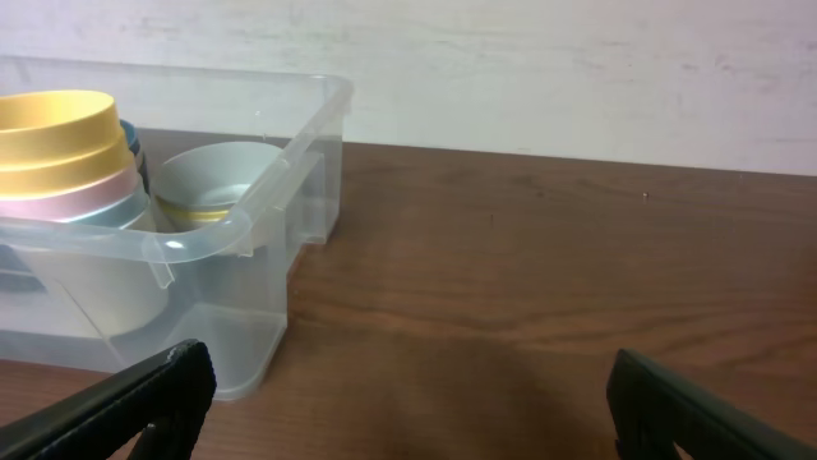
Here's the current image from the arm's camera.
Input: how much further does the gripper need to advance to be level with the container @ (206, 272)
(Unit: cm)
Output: 9.5 centimetres
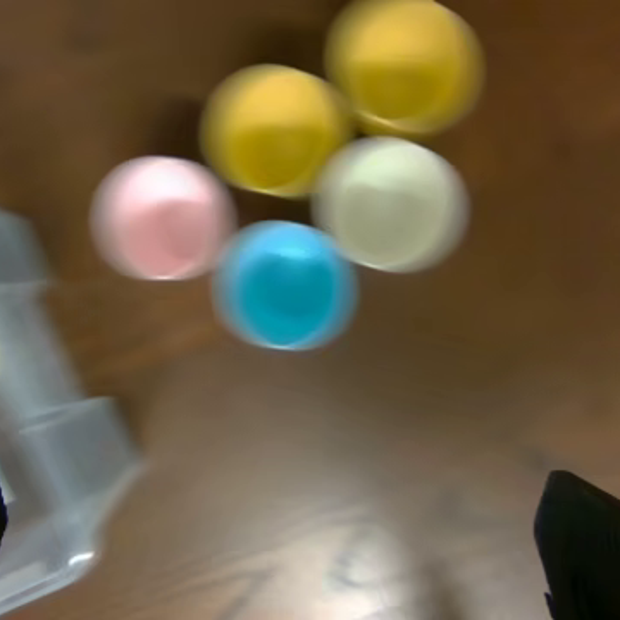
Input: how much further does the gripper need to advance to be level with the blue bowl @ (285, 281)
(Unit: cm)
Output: 25.5 centimetres
